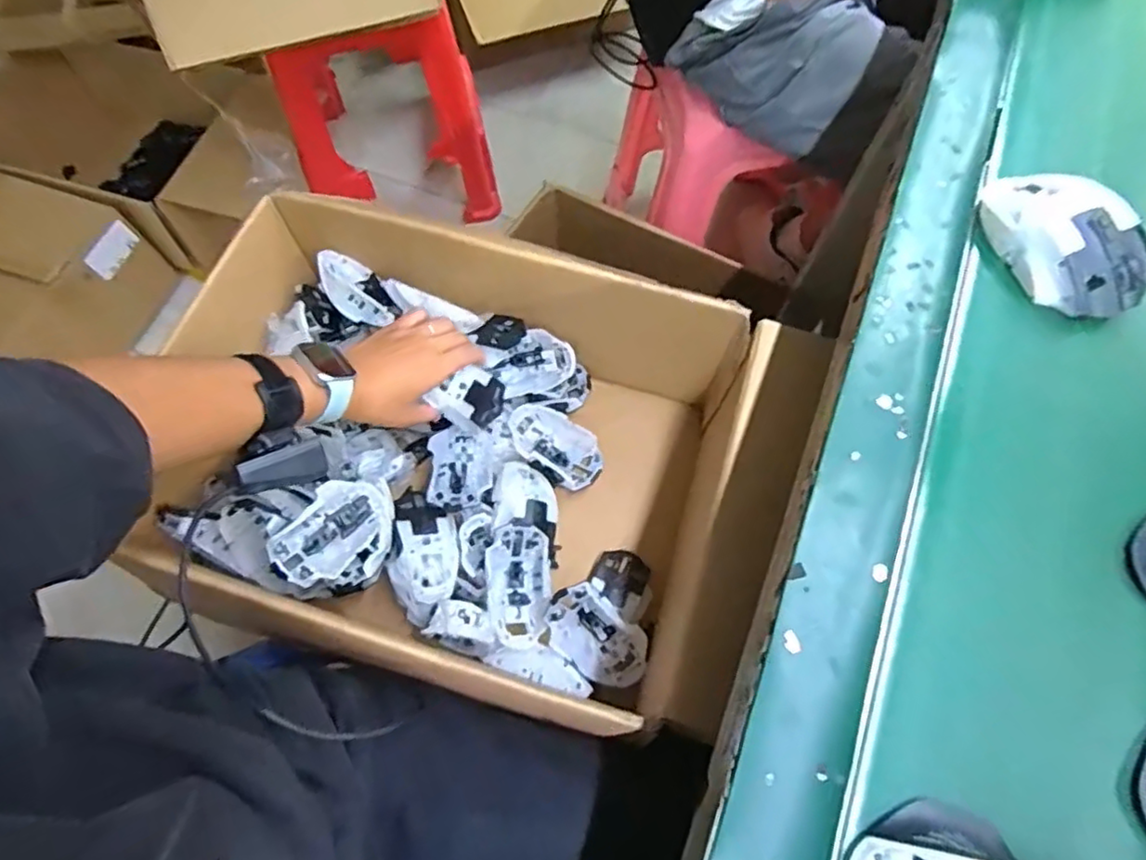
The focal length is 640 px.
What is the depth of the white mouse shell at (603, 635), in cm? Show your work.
Edge pixels: (552, 599), (642, 678)
Actual size ≈ 11.6 cm
Size in pixels = √((642 - 552)² + (678 - 599)²) = 120 px
Depth = focal length · actual size / size in pixels = 640 · 11.6 / 120 = 61.9 cm
